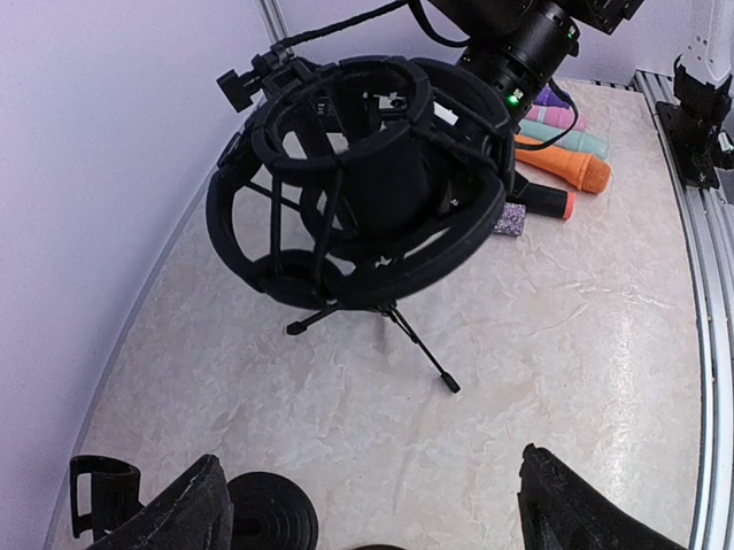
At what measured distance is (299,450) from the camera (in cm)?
37.4

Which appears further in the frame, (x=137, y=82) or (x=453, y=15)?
(x=137, y=82)

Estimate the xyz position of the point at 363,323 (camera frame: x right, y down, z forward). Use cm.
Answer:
(-0.4, 5.2, 43.6)

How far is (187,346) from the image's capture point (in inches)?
18.28

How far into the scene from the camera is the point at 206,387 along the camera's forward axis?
43.0 cm

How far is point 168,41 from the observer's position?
50.4 centimetres

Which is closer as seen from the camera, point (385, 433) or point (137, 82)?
point (385, 433)

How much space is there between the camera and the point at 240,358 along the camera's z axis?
44.2 centimetres

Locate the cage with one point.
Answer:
(363, 194)

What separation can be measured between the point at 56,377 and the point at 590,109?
879 mm

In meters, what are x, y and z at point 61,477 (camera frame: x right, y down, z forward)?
(-0.424, 0.280, 0.401)

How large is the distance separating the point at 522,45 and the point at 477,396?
0.995 feet

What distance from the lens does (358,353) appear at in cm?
41.9

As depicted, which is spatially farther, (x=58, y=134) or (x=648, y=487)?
(x=58, y=134)

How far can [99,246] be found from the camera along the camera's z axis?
466 millimetres

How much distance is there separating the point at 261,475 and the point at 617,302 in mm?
412

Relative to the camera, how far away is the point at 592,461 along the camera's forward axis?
310mm

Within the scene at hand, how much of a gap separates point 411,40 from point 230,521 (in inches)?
32.71
